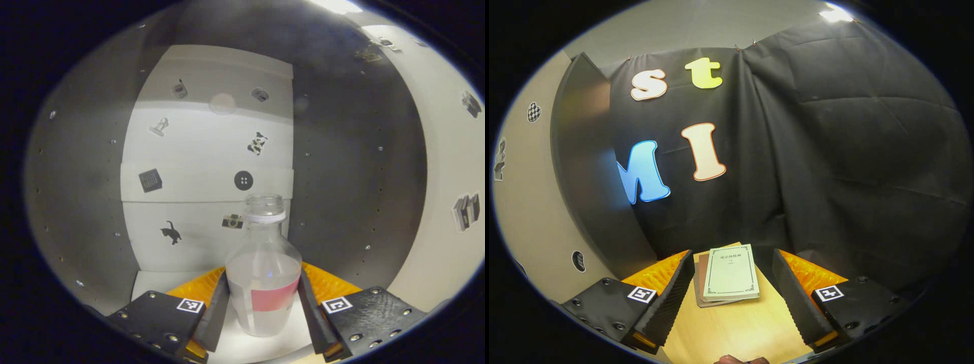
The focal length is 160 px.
closest to lens, the pink label seen at (272,299) or the spot at (186,128):
The pink label seen at (272,299)
camera depth of the spot at (298,174):
346 millimetres
farther from viewpoint the spot at (383,188) vs the spot at (289,138):
The spot at (289,138)
